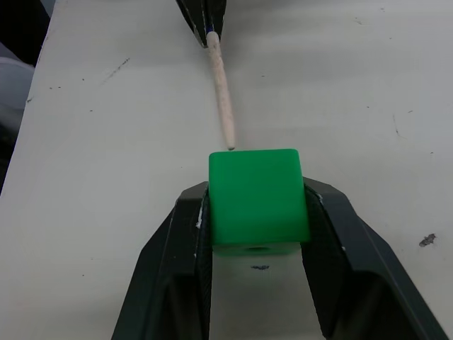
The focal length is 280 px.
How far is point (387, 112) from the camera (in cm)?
11.5
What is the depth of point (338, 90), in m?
0.121
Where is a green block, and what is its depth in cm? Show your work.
Location: (259, 197)
Edges: (210, 205), (304, 199)
Size in the image = √((304 − 210)² + (205 − 199)²) = 94 px
True size ≈ 2.6 cm
Distance from the camera = focal length × true size / size in the image = 280 × 2.6 / 94 = 7.7 cm
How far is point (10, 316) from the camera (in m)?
0.087
